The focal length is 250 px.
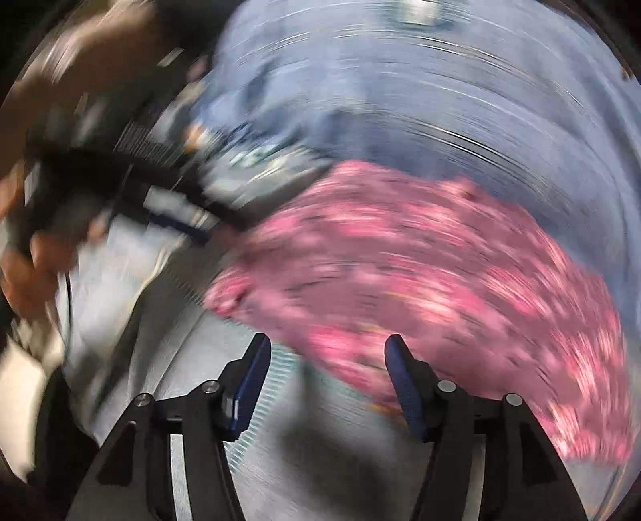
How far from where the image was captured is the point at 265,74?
14.81 inches

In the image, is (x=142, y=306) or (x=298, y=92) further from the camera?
(x=298, y=92)

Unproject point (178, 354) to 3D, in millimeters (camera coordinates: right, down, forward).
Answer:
(-134, 74, 189)

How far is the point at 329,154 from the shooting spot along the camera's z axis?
1.369 feet

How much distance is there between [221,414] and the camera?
6.6 centimetres

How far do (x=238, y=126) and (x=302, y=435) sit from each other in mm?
562

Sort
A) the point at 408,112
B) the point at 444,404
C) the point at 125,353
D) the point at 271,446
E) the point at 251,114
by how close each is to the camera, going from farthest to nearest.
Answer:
1. the point at 251,114
2. the point at 408,112
3. the point at 125,353
4. the point at 271,446
5. the point at 444,404

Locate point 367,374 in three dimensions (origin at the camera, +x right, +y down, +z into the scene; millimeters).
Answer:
(32, 75, 171)

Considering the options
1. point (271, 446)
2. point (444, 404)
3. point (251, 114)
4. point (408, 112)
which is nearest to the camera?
point (444, 404)

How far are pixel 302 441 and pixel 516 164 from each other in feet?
1.383

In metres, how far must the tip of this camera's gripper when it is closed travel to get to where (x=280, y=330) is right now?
0.078

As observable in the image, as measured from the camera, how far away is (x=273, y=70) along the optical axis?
0.366m

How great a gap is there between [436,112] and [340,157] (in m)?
0.190

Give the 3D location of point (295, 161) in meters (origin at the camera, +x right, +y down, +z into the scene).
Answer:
(-0.052, -0.207, 0.420)

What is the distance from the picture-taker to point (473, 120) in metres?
0.264

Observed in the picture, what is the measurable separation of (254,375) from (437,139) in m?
0.387

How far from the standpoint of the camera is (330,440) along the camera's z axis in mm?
148

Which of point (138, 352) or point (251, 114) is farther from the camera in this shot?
point (251, 114)

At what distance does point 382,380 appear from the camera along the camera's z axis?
0.166 m

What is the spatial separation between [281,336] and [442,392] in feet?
0.490

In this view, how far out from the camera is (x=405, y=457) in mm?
134

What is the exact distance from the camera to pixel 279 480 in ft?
0.421

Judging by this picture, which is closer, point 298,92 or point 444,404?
point 444,404

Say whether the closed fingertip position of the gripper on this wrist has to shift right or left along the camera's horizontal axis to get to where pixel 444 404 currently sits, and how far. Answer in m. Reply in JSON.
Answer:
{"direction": "right", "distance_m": 0.038}

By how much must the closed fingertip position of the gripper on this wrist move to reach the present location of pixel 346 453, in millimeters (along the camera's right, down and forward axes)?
(14, 91, 11)

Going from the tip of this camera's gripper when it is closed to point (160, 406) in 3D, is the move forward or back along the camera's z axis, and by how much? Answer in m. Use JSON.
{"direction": "back", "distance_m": 0.066}

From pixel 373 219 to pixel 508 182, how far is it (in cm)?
23.1
